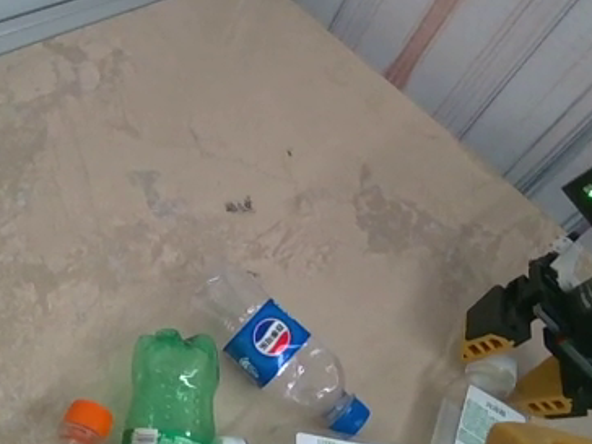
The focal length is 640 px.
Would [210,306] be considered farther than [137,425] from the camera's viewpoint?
Yes

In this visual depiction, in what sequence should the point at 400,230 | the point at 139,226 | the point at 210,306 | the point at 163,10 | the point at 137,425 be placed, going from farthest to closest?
the point at 163,10, the point at 400,230, the point at 139,226, the point at 210,306, the point at 137,425

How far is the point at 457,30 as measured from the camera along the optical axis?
2.643 ft

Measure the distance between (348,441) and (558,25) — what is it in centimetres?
52.0

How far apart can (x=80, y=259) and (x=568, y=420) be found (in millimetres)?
456

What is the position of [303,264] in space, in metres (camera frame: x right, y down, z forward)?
(0.006, 0.039, 0.587)

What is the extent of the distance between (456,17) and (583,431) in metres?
0.487

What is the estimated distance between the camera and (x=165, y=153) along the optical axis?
1.970ft

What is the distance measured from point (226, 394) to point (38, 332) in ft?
0.490

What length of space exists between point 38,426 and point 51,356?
5.2 centimetres

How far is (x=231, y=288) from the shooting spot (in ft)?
1.563

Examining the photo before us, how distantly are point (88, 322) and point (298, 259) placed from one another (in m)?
0.203

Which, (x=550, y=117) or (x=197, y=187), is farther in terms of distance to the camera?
(x=550, y=117)

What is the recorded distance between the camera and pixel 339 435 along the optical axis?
0.486 m

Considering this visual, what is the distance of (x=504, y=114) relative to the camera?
82.1 cm

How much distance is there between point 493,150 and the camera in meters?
0.853

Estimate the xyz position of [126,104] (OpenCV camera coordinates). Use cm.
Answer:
(-17.0, -11.7, 61.9)

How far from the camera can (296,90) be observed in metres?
0.734

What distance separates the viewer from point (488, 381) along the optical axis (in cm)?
57.0

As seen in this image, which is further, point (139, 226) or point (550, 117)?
point (550, 117)

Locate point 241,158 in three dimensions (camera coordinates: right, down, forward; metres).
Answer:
(-0.056, -0.064, 0.637)

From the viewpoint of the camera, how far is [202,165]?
2.004 ft

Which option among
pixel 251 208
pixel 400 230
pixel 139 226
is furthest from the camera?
pixel 400 230
